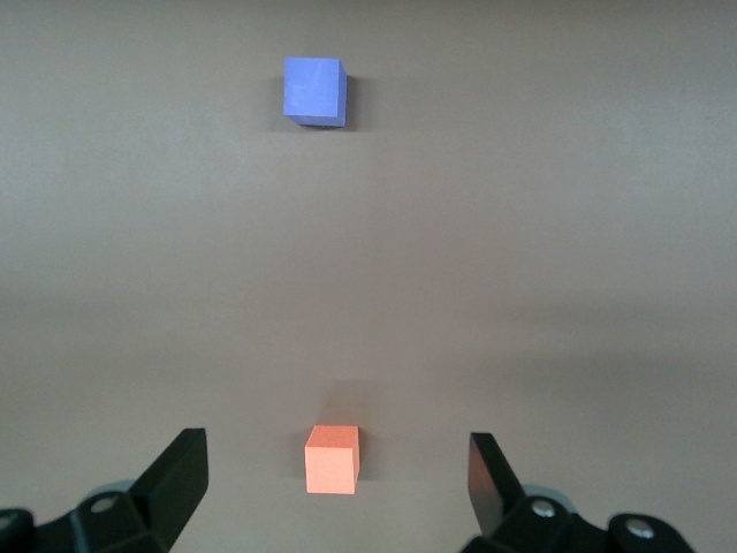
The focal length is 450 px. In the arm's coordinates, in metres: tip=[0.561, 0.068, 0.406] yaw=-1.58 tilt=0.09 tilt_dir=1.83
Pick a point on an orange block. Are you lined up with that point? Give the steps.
Orange block: pixel (333, 459)
Where the gripper would land: (387, 280)
Error right in the picture ≈ -0.067 m
Error up in the picture ≈ -0.218 m
Picture right, in the arm's axes = (cos(yaw), sin(yaw)) = (cos(-1.58), sin(-1.58)) = (-0.009, -1.000)
Picture up, in the arm's axes = (-sin(yaw), cos(yaw)) = (1.000, -0.009)
Move = error right × picture right + error up × picture up = -0.067 × (-0.009, -1.000) + (-0.218) × (1.000, -0.009) = (-0.217, 0.069) m
Target = tip + move = (0.561, 0.068) + (-0.217, 0.069) = (0.344, 0.137) m
Distance to move = √((-0.217)² + 0.069²) = 0.228 m
Lined up (within 0.02 m)? 0.228 ≥ 0.02, so no
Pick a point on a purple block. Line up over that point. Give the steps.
Purple block: pixel (313, 90)
Where the gripper would land: (387, 280)
Error right in the picture ≈ -0.076 m
Error up in the picture ≈ 0.216 m
Picture right, in the arm's axes = (cos(yaw), sin(yaw)) = (cos(-1.58), sin(-1.58)) = (-0.009, -1.000)
Picture up, in the arm's axes = (-sin(yaw), cos(yaw)) = (1.000, -0.009)
Move = error right × picture right + error up × picture up = -0.076 × (-0.009, -1.000) + 0.216 × (1.000, -0.009) = (0.217, 0.074) m
Target = tip + move = (0.561, 0.068) + (0.217, 0.074) = (0.778, 0.142) m
Distance to move = √(0.217² + 0.074²) = 0.229 m
Lined up before the move (within 0.02 m)? 0.229 ≥ 0.02, so no
